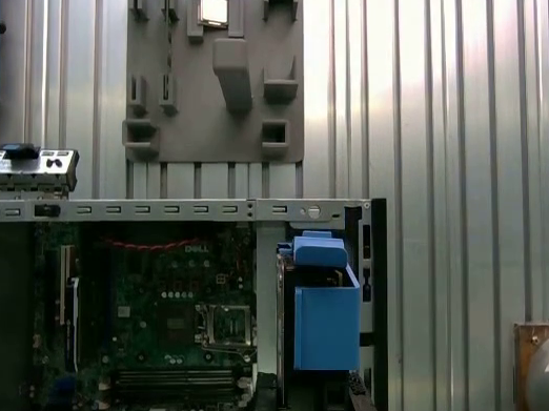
What's the depth of the spot at <131, 21> in this frame (inches)? A rough figure will do.
Answer: about 19 inches
What's the camera's distance to the spot at <487, 136> (inches)? A rough figure will do.
Answer: about 20 inches
What is the depth value of the spot at <55, 377> (inches)? A rough figure will do.
Answer: about 18 inches
Give me the range from the camera to the spot at <522, 341>. Report lengths in inches. A rough figure will do.
Answer: about 19 inches
Is the gap between the camera and the spot at <395, 20> smaller than 40 inches?
Answer: yes
How far off is the spot at <421, 346> from whoever took this picture (inches)? A rough figure will do.
Answer: about 19 inches
How far does the camera sit from the spot at <113, 106> (inches)? A rough figure will do.
Answer: about 19 inches
